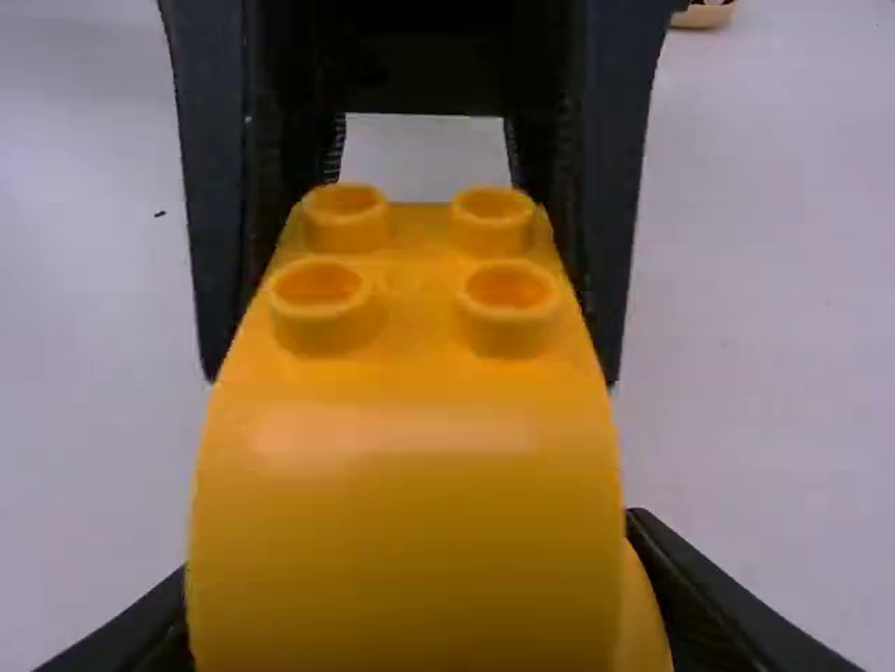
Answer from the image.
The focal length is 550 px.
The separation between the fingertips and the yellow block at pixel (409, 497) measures 5.8 cm.
